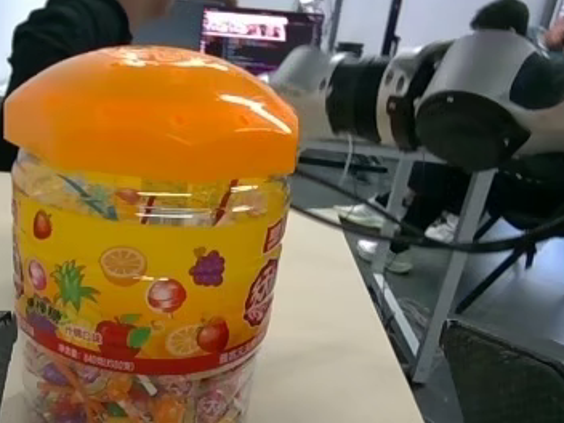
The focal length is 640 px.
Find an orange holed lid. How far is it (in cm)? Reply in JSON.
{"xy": [138, 111], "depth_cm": 24.6}
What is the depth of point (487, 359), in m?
0.090
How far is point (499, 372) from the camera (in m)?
0.086
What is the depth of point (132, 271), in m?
0.264
